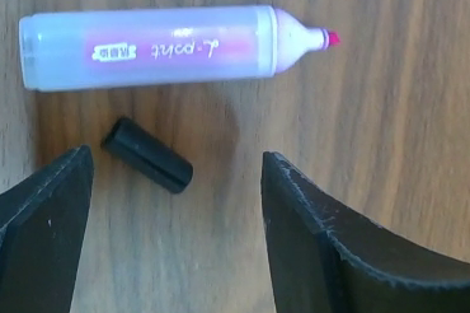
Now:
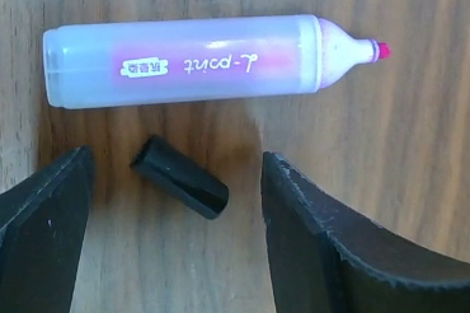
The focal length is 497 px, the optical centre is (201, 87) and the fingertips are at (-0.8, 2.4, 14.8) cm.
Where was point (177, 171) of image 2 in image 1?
[145, 149]
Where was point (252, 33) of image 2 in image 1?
[213, 22]
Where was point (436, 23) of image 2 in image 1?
[380, 14]
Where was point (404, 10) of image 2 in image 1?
[352, 2]
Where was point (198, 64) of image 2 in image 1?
[164, 49]
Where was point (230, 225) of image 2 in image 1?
[194, 199]
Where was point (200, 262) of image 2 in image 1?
[166, 235]
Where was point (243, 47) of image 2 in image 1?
[205, 34]
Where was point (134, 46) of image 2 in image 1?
[104, 32]
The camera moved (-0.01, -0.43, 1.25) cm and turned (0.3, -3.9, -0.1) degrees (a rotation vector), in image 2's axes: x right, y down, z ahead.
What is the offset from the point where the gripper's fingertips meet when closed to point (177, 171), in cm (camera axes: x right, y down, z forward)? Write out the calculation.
Same point in image 1: (145, 149)
Lens distortion: small
Corrected for the turn = (145, 149) rotated by (-0.3, 3.9, 0.1) degrees = (179, 151)
Disparity in y = 151 - 171 = -20 px
Pixels from centre = 151 - 87 = 64 px
Depth = (focal length * move down - pixels from centre * move ahead) / disparity = (497 * (-0.43) - 64 * 1.25) / (-20) = (-213.71 - 80) / (-20) = -293.71 / (-20) = 14.7 cm
Right of the camera = (x - centre x) * depth / focal length = (177 - 201) * 14.7 / 497 = -0.7 cm
Down from the camera = (y - centre y) * depth / focal length = (171 - 87) * 14.7 / 497 = 2.5 cm
Offset = (right, down, depth) - fingertips = (-0.7, 2.5, 14.7) - (-0.8, 2.4, 14.8) = (0.1, 0.1, -0.1) cm
Between the fingers? yes
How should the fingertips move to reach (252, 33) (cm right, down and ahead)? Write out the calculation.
Same point in image 1: (213, 22)
Lens distortion: small
Corrected for the turn = (213, 22) rotated by (-0.3, 3.9, 0.1) degrees = (247, 24)
Disparity in y = 24 - 33 = -9 px, too small to triangulate
Estimated depth ~ 14.3 cm
Right of the camera = (x - centre x) * depth / focal length = (252 - 201) * 14.3 / 497 = 1.5 cm
Down from the camera = (y - centre y) * depth / focal length = (33 - 87) * 14.3 / 497 = -1.6 cm
Offset = (right, down, depth) - fingertips = (1.5, -1.6, 14.3) - (-0.8, 2.4, 14.8) = (2.3, -4.0, -0.5) cm
Between the fingers? no
